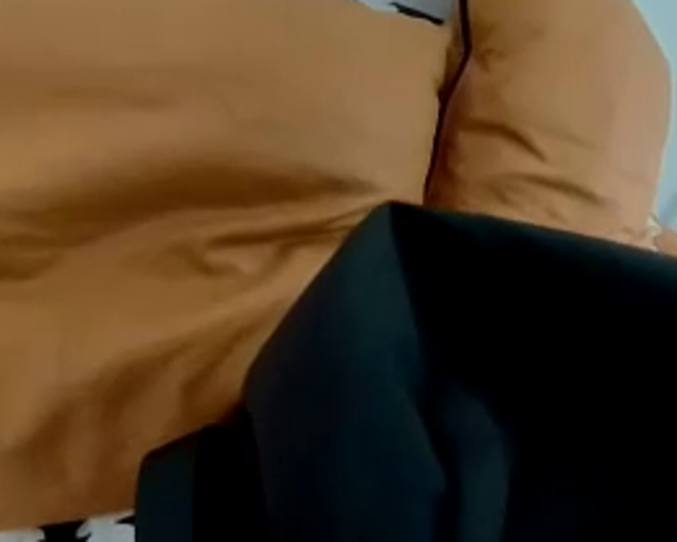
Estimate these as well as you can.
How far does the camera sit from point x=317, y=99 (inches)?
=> 10.1
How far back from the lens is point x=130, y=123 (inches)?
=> 7.9
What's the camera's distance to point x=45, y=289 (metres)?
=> 0.187
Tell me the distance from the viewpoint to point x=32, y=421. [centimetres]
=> 16.3
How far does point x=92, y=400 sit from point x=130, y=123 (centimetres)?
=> 14.5
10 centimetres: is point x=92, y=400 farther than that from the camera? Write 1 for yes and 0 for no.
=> 1
